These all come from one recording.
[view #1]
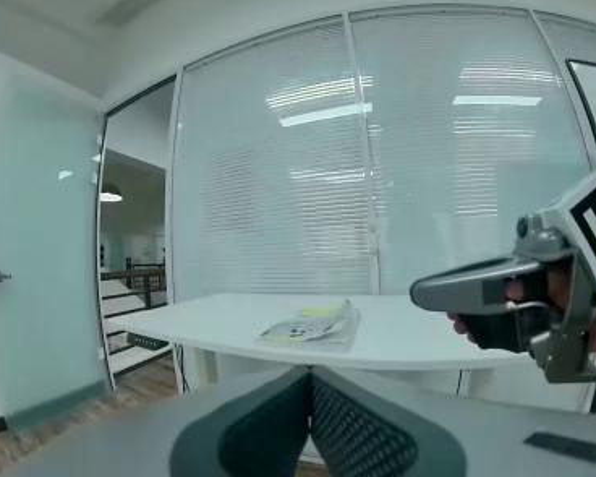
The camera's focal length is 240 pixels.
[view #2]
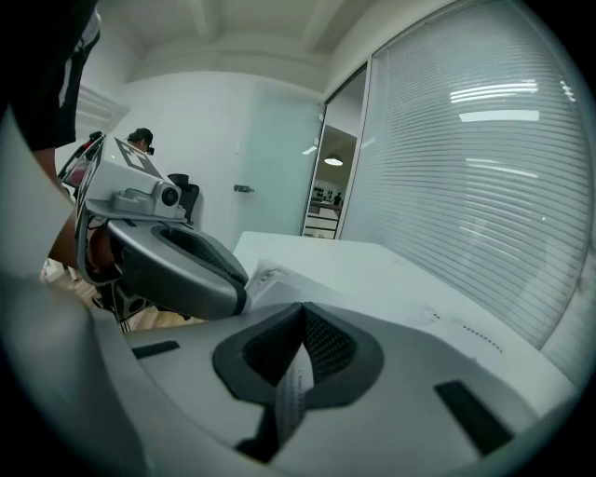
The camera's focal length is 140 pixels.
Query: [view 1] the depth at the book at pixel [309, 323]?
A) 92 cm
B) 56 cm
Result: B
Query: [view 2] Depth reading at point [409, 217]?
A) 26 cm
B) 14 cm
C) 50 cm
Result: C
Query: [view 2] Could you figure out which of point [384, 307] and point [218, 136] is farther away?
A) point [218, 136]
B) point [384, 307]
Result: A
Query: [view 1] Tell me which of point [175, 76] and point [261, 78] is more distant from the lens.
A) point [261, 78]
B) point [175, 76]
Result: B
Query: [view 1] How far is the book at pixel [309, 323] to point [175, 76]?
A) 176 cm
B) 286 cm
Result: A
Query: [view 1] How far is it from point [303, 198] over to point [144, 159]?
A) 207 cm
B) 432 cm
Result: A
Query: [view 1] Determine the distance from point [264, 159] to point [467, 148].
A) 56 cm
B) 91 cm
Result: B
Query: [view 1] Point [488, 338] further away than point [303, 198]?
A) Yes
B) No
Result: B
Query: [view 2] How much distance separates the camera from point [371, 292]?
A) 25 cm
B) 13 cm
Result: A
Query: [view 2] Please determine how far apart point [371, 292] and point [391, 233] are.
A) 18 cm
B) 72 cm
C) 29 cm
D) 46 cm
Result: D
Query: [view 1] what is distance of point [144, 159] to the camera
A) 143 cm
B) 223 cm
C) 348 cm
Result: B
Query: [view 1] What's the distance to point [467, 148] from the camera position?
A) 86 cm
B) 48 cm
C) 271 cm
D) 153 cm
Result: A
